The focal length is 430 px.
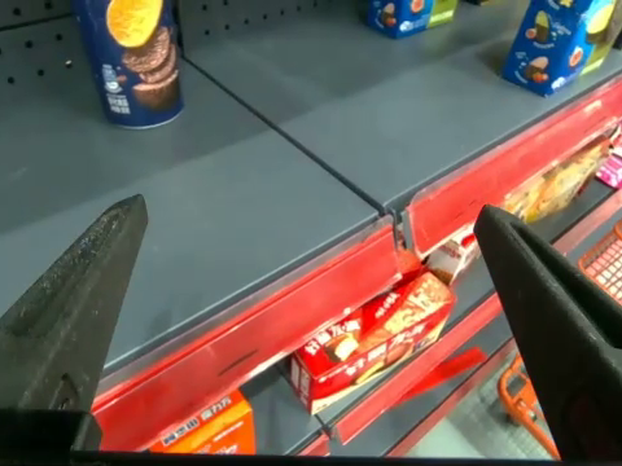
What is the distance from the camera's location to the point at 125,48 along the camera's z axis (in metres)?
0.27

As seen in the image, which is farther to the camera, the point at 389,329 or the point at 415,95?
the point at 389,329

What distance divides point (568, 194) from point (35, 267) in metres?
0.98

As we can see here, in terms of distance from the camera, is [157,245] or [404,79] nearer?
[157,245]

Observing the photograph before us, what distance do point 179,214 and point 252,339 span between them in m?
0.09

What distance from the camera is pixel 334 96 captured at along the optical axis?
0.35 meters

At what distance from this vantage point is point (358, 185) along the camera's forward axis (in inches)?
11.07

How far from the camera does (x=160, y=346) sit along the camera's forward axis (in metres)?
0.19

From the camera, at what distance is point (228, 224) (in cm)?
24.9

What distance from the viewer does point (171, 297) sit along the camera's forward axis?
0.21m

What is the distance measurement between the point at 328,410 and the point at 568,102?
0.46 metres

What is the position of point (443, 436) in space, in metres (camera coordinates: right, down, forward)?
(0.318, 0.497, 1.048)

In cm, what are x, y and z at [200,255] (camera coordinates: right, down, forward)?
(-6.3, 1.3, 23.3)

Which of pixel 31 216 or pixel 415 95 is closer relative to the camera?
pixel 31 216

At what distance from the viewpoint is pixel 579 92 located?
39.6 cm

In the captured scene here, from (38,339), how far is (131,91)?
10.00 inches

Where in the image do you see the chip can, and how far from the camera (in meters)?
(134, 58), 0.272 meters

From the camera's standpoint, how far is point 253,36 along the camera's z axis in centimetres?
40.8
